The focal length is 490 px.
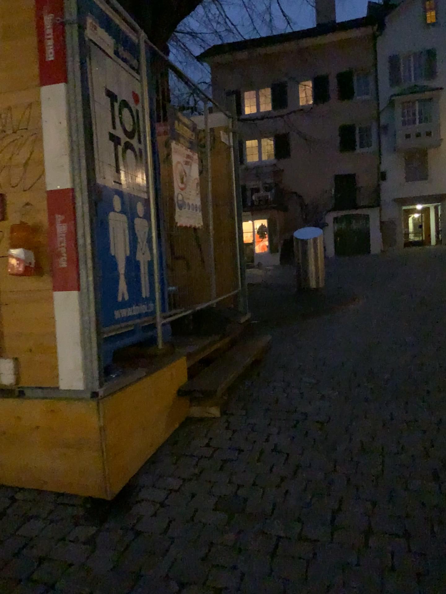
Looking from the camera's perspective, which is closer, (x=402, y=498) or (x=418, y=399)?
(x=402, y=498)

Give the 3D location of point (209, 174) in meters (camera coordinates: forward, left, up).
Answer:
(4.40, 0.12, 1.04)

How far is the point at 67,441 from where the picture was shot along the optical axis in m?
2.48

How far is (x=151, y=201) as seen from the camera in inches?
128

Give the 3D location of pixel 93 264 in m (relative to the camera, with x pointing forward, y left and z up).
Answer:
(2.42, 0.63, 0.13)

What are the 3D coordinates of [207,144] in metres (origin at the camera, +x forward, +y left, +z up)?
(4.32, 0.13, 1.29)

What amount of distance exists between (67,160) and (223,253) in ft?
8.90

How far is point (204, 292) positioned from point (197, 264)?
0.29 metres

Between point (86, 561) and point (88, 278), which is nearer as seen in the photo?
point (86, 561)

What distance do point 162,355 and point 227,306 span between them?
1.46 m

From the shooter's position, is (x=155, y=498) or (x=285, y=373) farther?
(x=285, y=373)

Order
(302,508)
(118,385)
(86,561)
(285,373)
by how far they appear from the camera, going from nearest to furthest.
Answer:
(86,561) → (302,508) → (118,385) → (285,373)

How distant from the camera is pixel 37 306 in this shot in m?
2.53

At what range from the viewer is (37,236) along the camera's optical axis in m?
2.55

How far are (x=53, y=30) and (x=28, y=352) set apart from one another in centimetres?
161

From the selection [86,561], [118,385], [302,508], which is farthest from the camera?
[118,385]

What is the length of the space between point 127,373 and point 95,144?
1278 mm

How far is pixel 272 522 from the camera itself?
223cm

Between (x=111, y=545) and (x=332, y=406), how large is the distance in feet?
6.35

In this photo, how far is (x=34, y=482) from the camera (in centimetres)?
257

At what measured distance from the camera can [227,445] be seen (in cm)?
298

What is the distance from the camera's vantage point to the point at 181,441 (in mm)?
3070

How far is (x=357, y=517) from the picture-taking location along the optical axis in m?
2.25
